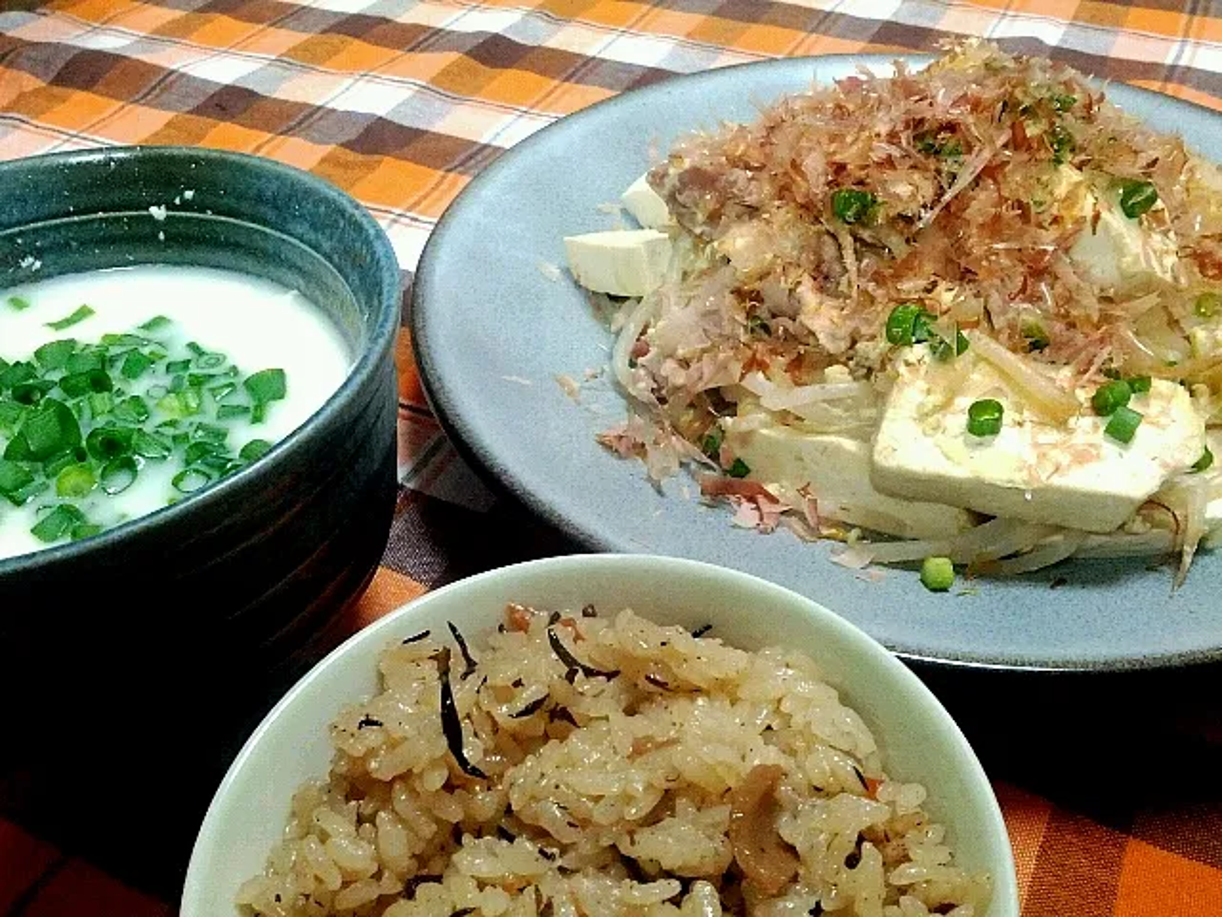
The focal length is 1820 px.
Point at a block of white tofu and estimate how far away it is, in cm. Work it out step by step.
Pixel: (1024, 449)
Edge pixels: (879, 434), (1200, 457)
Span in pixels = sqrt((1200 - 879)^2 + (457 - 434)^2) = 322 px
True span: about 5.8 cm
Distance from the camera = focal length * true span / span in pixels = 1820 * 5.8 / 322 = 32.8 cm
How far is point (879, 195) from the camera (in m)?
0.368
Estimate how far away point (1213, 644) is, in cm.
28.9
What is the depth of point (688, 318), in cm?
37.7
